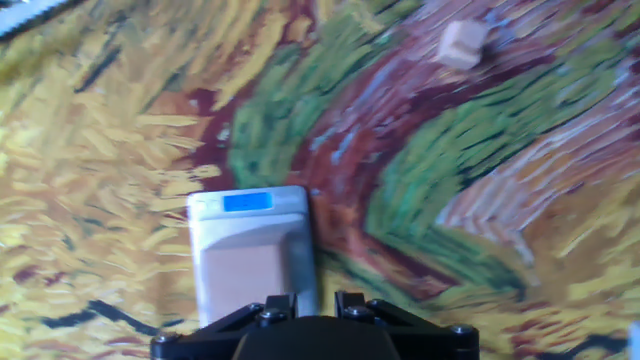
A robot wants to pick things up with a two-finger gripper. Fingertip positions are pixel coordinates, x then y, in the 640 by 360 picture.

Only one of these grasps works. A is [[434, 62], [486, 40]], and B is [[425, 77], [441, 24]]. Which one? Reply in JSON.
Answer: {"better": "A", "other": "slips"}

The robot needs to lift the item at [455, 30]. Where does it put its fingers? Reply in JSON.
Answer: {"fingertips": [[455, 6], [465, 84]]}

